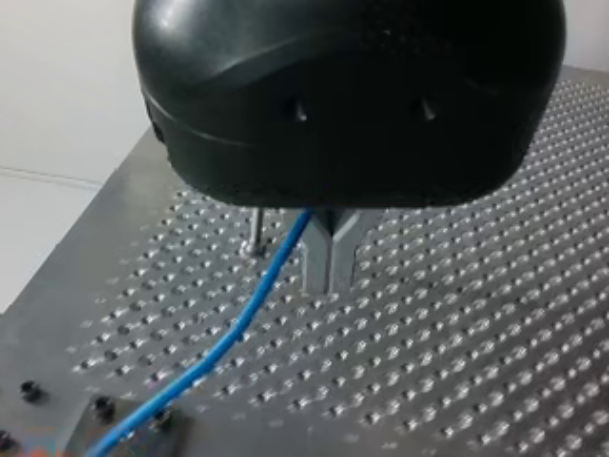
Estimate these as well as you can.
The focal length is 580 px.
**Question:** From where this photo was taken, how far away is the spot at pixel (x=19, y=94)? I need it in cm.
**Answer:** approximately 149.1 centimeters

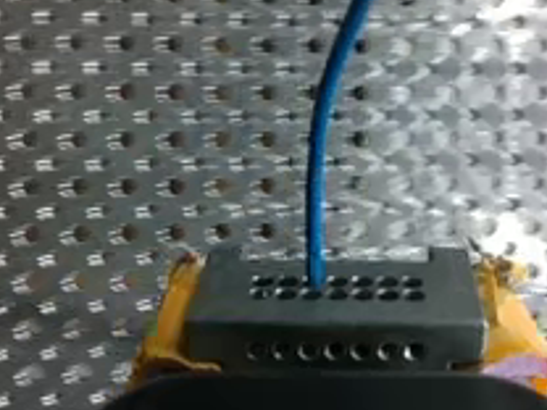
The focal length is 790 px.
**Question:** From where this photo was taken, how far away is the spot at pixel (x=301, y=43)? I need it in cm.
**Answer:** approximately 35.8 centimeters

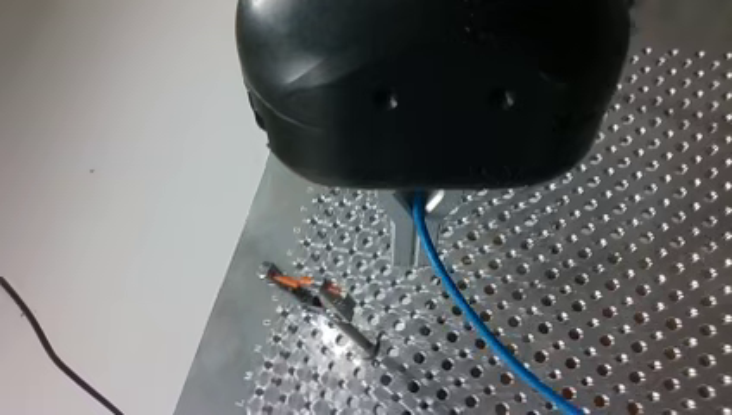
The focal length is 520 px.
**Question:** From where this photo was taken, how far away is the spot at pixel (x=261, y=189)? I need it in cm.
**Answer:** approximately 46.1 centimeters

